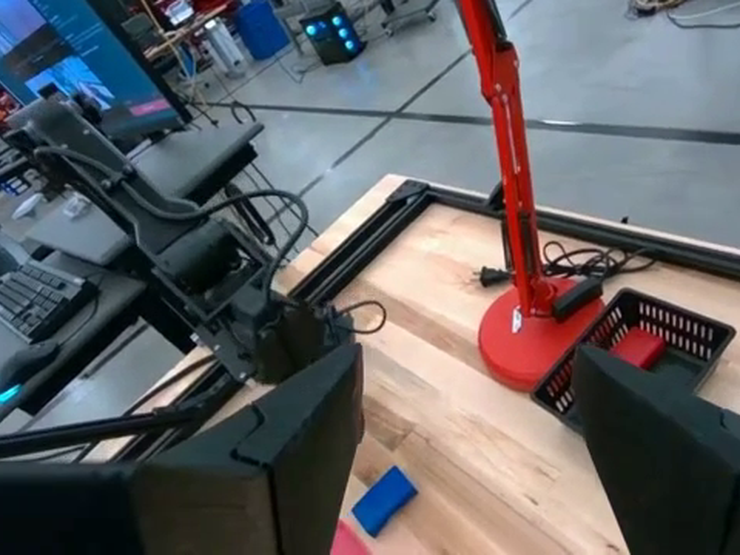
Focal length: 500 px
Prompt: Say whether the black basket at pixel (x=697, y=336) is left of the gripper. True or false?
Response: false

Prompt: fingers to the blue block at pixel (x=389, y=494) how far
No need to be exact. Say it as you would aloud.
Response: forty-four centimetres

Prompt: What's the approach-axis offset to the black basket at pixel (x=697, y=336) from the fingertips? No need to be exact. Say it as you would aloud.
Response: thirty-two centimetres

